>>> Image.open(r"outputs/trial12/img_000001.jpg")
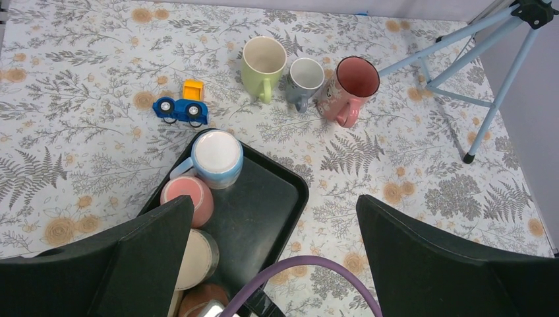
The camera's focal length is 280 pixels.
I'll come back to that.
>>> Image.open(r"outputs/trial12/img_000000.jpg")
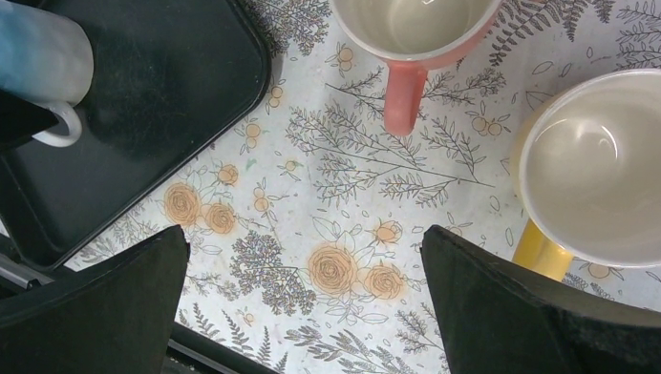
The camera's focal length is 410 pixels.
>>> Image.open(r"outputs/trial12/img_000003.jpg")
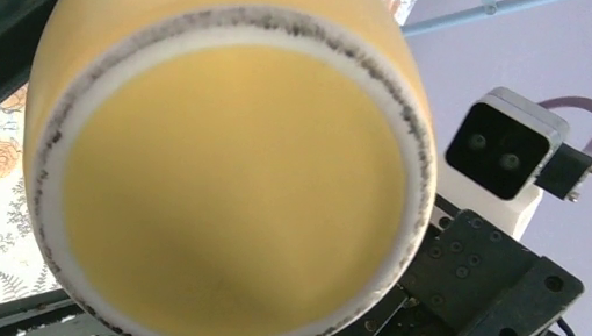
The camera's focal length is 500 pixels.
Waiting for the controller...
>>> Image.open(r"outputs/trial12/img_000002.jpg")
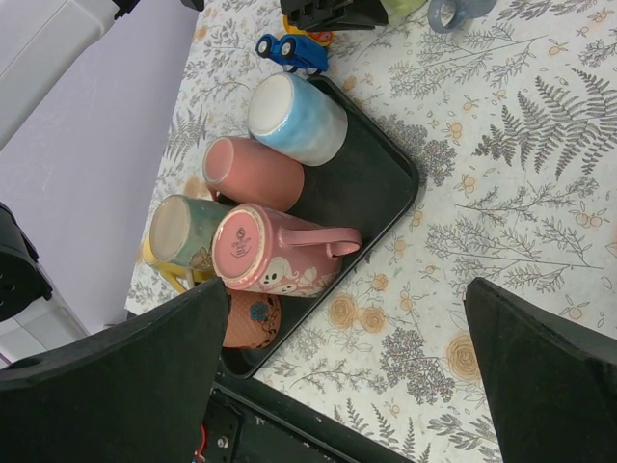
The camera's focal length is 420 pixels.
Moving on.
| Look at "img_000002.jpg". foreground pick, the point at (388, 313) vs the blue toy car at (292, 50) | the point at (388, 313) |
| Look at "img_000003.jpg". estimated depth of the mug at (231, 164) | 6.3 cm |
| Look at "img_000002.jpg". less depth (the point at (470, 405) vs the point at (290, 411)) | the point at (470, 405) |
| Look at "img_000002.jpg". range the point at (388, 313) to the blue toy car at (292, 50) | 33.2 cm |
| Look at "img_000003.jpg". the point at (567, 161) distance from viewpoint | 24.8 cm |
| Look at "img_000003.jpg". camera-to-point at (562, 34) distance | 76.3 cm |
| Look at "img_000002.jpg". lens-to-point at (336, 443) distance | 43.8 cm |
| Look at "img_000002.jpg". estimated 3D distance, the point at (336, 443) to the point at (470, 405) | 15.9 cm |
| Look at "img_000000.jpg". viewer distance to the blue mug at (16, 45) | 30.3 cm |
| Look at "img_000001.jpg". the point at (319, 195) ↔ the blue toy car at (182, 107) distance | 30.5 cm |
